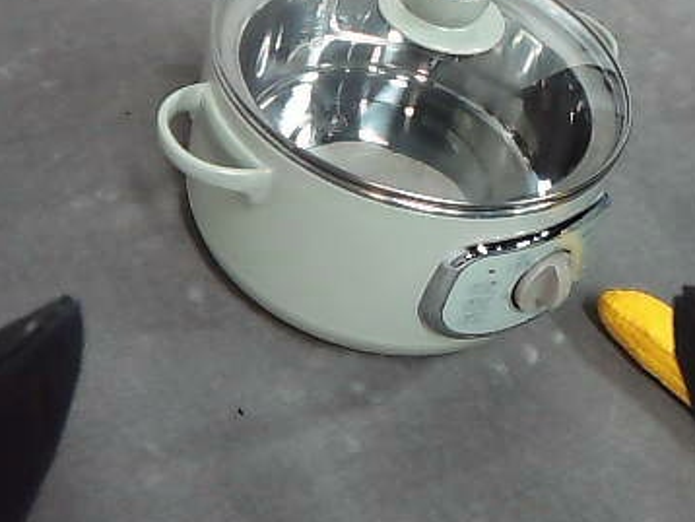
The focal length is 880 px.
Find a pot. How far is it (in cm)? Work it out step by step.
Location: (325, 241)
Edge pixels: (205, 68), (586, 224)
Size in the image = √((586 - 205)² + (224 - 68)²) = 412 px
Actual size ≈ 20.9 cm
Distance from the camera = focal length × actual size / size in the image = 880 × 20.9 / 412 = 44.6 cm
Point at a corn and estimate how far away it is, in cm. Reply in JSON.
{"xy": [639, 332], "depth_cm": 52.7}
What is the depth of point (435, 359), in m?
0.510
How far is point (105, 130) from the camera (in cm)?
58.8
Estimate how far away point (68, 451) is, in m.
0.428
